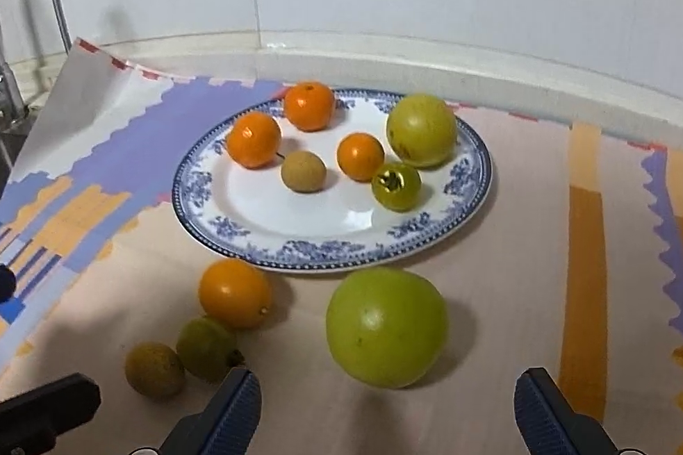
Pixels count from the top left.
If you put the big green fruit at (387, 318) next to the yellow-green round fruit at (155, 374) on a table, which would be longer?
Answer:
The big green fruit.
Direction check: does moving the yellow-green round fruit at (155, 374) to the big green fruit at (387, 318) mean going left or right in the image?
Answer:
Right.
If the robot picked up the big green fruit at (387, 318) and carried it over to the plate at (240, 212), would it move up or down in the image?
Answer:
Up.
